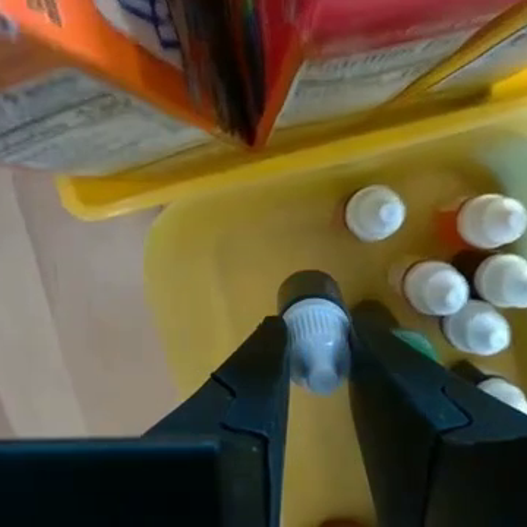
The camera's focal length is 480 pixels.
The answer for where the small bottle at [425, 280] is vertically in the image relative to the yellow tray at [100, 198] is down.
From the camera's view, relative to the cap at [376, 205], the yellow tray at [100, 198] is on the left.
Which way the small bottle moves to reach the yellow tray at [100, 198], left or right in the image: left.
